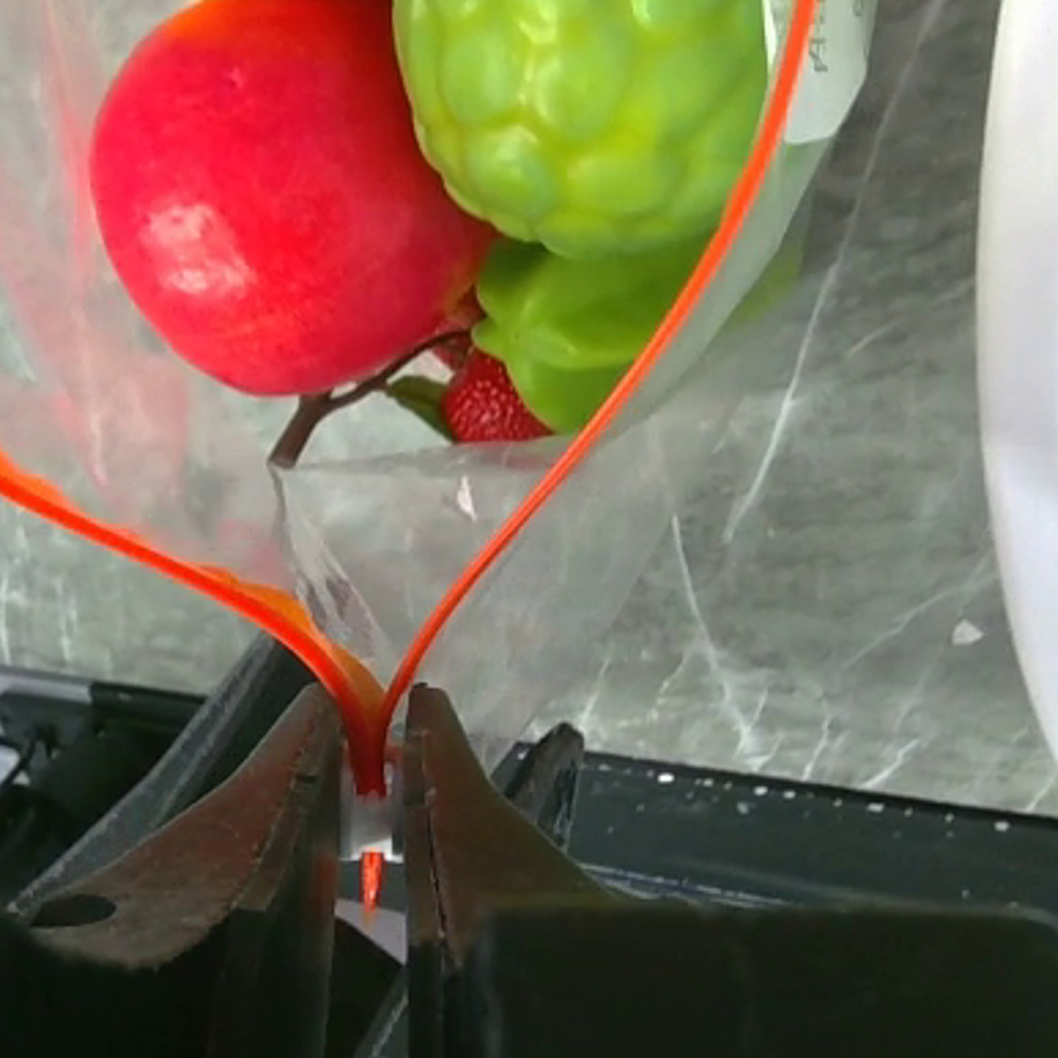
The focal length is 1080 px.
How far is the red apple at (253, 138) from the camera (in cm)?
19.3
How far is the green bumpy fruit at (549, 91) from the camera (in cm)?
17.2
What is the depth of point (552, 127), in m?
0.168
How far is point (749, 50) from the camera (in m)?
0.164
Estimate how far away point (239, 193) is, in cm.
18.5
